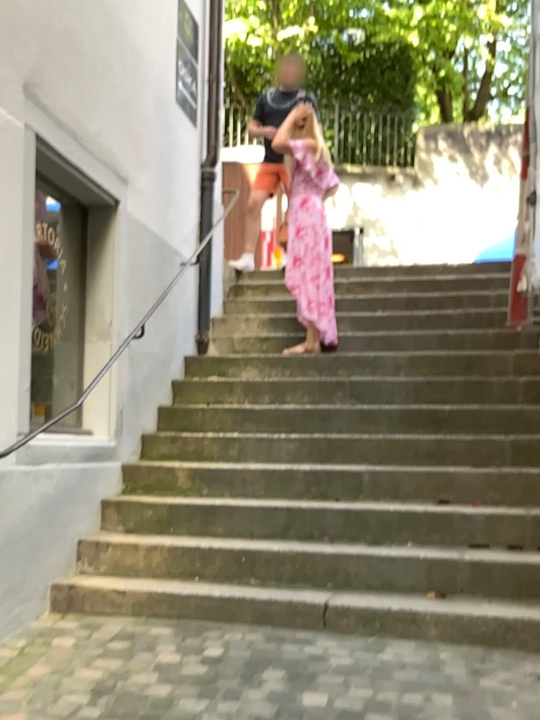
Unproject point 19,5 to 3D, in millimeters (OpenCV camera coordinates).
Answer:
(-1015, -1432, 4056)

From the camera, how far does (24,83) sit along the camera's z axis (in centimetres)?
413

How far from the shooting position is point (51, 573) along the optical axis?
4.39 m

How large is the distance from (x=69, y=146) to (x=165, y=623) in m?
2.28

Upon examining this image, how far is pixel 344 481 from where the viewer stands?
4968 millimetres

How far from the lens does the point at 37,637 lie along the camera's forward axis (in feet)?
12.7

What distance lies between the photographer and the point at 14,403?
161 inches

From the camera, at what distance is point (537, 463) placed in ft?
16.3

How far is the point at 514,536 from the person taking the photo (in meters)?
4.47

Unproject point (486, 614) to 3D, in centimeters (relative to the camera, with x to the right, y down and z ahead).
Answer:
(89, 104, 400)

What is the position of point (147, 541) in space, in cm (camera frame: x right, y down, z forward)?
(-60, 88, 473)

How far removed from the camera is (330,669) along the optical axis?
3497 mm

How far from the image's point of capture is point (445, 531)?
4.54 m
